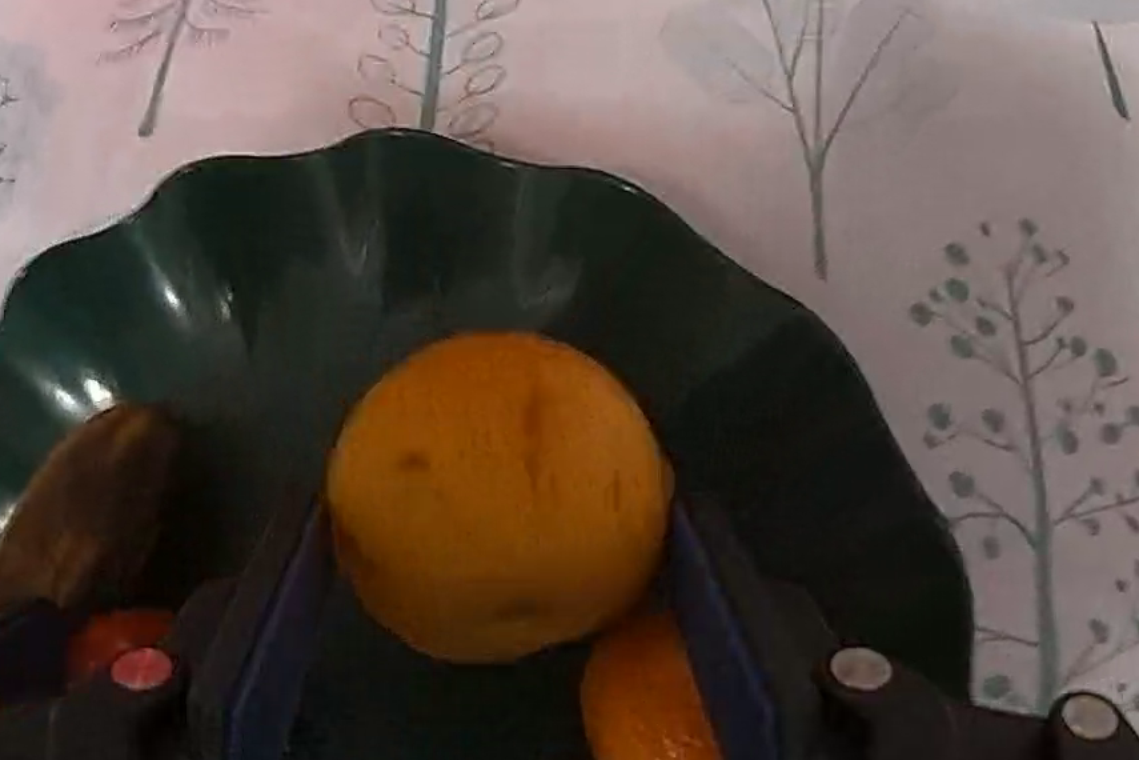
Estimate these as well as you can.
the large yellow fruit at (497, 491) grasp width ... 4.9 centimeters.
camera-to-large yellow fruit at (497, 491) distance ... 10.6 centimeters.
depth of the dark green plate at (261, 287) ... 16.8 centimeters.
